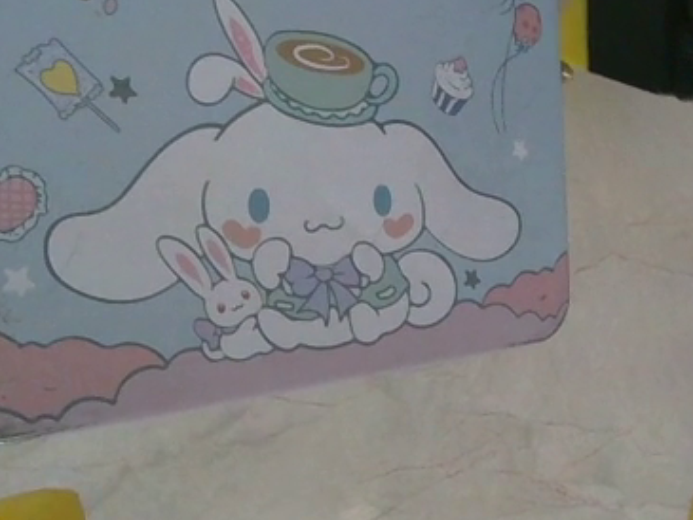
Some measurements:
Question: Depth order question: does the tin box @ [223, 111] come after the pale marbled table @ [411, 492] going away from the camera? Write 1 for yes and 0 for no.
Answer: 0

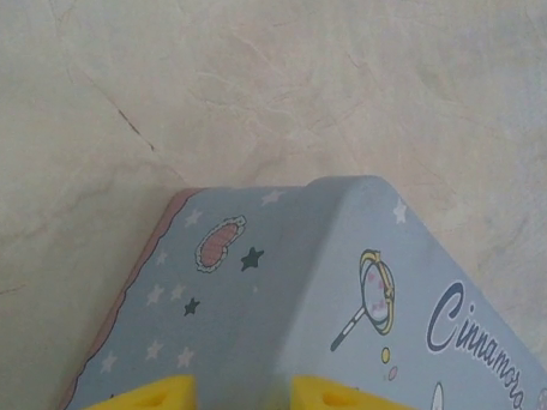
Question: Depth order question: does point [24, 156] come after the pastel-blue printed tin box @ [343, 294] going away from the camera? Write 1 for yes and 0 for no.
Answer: 1

